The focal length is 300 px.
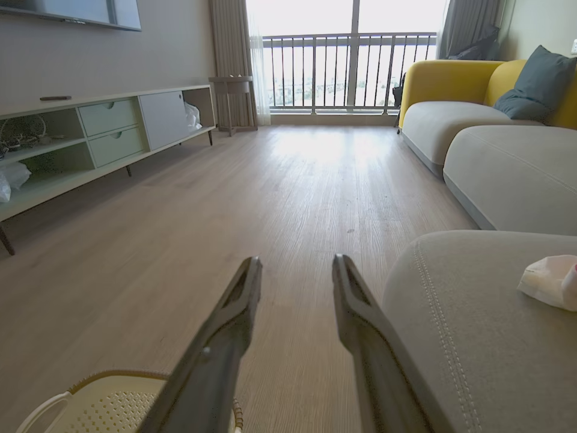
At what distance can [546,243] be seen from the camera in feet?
1.368

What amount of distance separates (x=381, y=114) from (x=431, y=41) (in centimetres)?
88.1

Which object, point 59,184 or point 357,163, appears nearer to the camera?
point 59,184

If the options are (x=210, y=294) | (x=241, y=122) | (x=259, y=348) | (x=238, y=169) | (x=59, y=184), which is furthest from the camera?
(x=241, y=122)

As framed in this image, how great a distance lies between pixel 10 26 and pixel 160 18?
1.308 m

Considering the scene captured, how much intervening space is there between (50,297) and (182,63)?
2470 millimetres

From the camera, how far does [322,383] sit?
63.1cm

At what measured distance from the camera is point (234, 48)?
3.245 metres

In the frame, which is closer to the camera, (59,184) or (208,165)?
(59,184)

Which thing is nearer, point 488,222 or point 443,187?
point 488,222

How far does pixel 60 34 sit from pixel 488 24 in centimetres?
347.0

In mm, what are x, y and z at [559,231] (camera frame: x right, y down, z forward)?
(653, 37, 693)

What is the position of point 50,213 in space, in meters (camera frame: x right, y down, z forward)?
(-1.192, -0.016, 1.487)

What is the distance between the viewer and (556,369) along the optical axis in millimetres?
241

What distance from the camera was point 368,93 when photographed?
350.9 centimetres

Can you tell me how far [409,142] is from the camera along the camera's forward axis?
2.328 meters

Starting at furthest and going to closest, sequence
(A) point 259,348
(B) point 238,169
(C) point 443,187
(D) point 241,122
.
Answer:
(D) point 241,122
(B) point 238,169
(C) point 443,187
(A) point 259,348

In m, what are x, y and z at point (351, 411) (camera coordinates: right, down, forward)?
(0.122, 0.375, 0.566)

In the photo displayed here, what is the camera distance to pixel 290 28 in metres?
3.354

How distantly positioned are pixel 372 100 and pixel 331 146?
4.667ft

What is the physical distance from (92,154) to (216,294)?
41.50 inches

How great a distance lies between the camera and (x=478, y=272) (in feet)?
1.248

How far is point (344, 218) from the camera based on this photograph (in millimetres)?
1330
